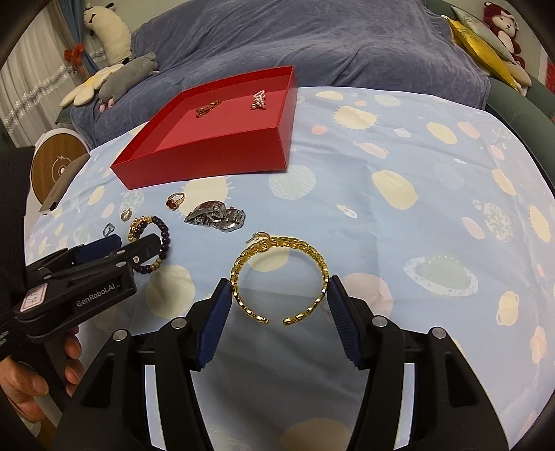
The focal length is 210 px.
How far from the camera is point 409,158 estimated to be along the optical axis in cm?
20.0

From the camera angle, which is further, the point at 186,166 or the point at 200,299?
the point at 186,166

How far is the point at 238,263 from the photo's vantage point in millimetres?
131

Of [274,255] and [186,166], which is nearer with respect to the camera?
[274,255]

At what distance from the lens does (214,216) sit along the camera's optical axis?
0.185 meters

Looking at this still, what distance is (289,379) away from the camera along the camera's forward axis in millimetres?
110

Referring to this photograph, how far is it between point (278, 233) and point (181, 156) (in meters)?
0.133

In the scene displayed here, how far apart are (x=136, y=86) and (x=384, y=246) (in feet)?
4.546

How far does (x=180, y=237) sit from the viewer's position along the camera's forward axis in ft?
0.623

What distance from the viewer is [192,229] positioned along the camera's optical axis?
0.193 metres

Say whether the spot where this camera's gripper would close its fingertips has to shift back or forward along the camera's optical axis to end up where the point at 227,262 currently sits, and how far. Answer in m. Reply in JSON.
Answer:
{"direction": "forward", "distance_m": 0.038}

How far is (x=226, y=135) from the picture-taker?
178mm

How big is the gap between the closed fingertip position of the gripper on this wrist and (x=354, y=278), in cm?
5.5

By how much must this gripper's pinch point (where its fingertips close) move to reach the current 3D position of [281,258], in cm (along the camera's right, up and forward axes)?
(0.2, 1.1, 3.3)

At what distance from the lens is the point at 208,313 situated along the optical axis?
8.5 centimetres

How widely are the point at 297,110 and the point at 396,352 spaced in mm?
318

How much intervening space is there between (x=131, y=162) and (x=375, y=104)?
1.191ft

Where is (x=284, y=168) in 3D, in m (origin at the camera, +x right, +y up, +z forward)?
(0.007, 0.056, 0.206)

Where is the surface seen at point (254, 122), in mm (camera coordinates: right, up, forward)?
(-33, 147, 281)

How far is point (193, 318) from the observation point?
0.081m

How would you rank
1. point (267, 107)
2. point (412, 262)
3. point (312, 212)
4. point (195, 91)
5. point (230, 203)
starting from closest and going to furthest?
point (412, 262), point (312, 212), point (230, 203), point (267, 107), point (195, 91)

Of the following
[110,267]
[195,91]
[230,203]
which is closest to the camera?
[110,267]

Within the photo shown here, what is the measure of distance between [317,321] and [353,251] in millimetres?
58

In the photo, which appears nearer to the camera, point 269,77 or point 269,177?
point 269,177

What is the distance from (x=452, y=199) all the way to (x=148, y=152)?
16.60 inches

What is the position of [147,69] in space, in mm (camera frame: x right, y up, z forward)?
(-802, 958, 860)

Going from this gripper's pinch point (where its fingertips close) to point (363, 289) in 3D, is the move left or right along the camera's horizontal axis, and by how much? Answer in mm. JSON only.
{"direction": "right", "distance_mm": 58}
